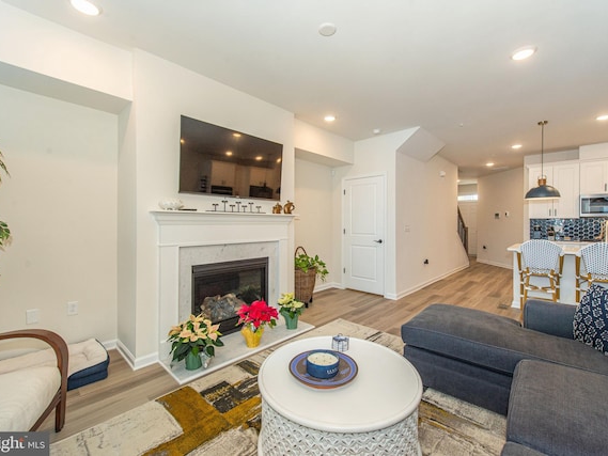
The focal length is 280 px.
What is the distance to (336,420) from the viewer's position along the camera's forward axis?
1201 millimetres

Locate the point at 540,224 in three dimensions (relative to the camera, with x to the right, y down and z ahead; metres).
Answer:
(4.90, -0.07, 5.54)

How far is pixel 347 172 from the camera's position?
17.2 ft

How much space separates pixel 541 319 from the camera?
206cm

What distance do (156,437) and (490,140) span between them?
6119 millimetres

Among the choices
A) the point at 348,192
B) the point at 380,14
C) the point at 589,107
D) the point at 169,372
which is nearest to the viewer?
the point at 380,14

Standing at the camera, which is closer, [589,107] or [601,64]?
[601,64]

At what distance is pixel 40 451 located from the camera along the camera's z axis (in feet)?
4.71

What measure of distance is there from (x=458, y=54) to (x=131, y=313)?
3796mm

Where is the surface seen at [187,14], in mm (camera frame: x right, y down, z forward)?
(-853, -1578, 2109)

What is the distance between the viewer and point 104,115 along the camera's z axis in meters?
2.89

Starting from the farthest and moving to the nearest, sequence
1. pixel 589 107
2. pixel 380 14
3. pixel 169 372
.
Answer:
1. pixel 589 107
2. pixel 169 372
3. pixel 380 14

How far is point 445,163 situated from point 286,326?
534 centimetres

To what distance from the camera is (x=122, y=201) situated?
285cm

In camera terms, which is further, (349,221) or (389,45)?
(349,221)

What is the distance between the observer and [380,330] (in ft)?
10.7

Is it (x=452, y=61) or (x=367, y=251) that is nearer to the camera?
(x=452, y=61)

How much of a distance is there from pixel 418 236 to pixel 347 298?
1.94 meters

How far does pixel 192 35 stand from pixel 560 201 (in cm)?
654

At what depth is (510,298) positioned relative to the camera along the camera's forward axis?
4.56 meters

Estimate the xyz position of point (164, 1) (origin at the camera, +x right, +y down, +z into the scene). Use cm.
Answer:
(-96, -157, 199)

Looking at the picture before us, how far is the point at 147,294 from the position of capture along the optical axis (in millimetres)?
2632

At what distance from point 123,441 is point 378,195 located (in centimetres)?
433
